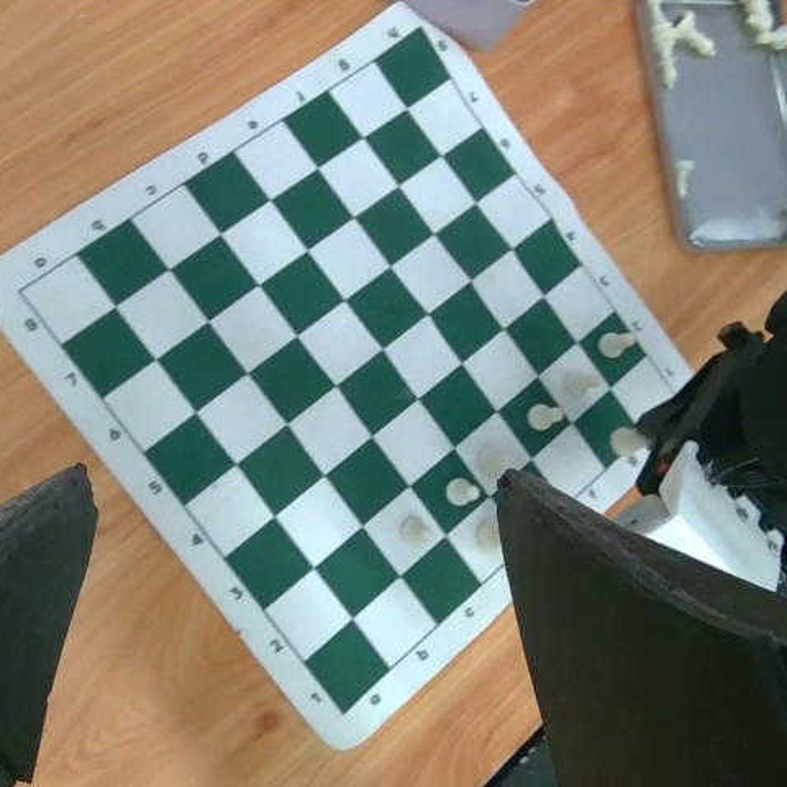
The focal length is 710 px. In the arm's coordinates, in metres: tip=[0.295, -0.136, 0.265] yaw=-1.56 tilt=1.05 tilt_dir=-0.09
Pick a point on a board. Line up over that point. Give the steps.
Board: at (297, 318)
Where the gripper would land: (217, 499)
Gap right in the image ~ 0.044 m
Gap up in the image ~ 0.106 m
Image right, in the arm's axes = (cos(yaw), sin(yaw)) = (cos(-1.56), sin(-1.56)) = (0.011, -1.000)
Image up, in the arm's axes = (-sin(yaw), cos(yaw)) = (1.000, 0.011)
Move = gap right * image right + gap up * image up = 0.044 * (0.011, -1.000) + 0.106 * (1.000, 0.011) = (0.106, -0.043) m
New position = tip + move = (0.295, -0.136) + (0.106, -0.043) = (0.401, -0.179) m
Length of the move = sqrt(0.106**2 + (-0.043)**2) = 0.114 m
Lined up already (within 0.02 m)? 0.114 >= 0.02, so no
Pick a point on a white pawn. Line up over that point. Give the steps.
White pawn: at (615, 343)
Where the gripper would land: (217, 499)
Gap right in the image ~ 0.252 m
Gap up in the image ~ 0.102 m
Image right, in the arm's axes = (cos(yaw), sin(yaw)) = (cos(-1.56), sin(-1.56)) = (0.011, -1.000)
Image up, in the arm's axes = (-sin(yaw), cos(yaw)) = (1.000, 0.011)
Move = gap right * image right + gap up * image up = 0.252 * (0.011, -1.000) + 0.102 * (1.000, 0.011) = (0.105, -0.251) m
New position = tip + move = (0.295, -0.136) + (0.105, -0.251) = (0.400, -0.387) m
Length of the move = sqrt(0.105**2 + (-0.251)**2) = 0.272 m
Lined up already (within 0.02 m)? 0.272 >= 0.02, so no
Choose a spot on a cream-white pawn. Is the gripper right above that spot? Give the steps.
Cream-white pawn: at (461, 492)
Where the gripper would land: (217, 499)
Gap right in the image ~ 0.145 m
Gap up in the image ~ 0.005 m
Image right, in the arm's axes = (cos(yaw), sin(yaw)) = (cos(-1.56), sin(-1.56)) = (0.011, -1.000)
Image up, in the arm's axes = (-sin(yaw), cos(yaw)) = (1.000, 0.011)
Move = gap right * image right + gap up * image up = 0.145 * (0.011, -1.000) + 0.005 * (1.000, 0.011) = (0.007, -0.145) m
New position = tip + move = (0.295, -0.136) + (0.007, -0.145) = (0.302, -0.281) m
Length of the move = sqrt(0.007**2 + (-0.145)**2) = 0.145 m
Lined up (within 0.02 m)? 0.145 >= 0.02, so no
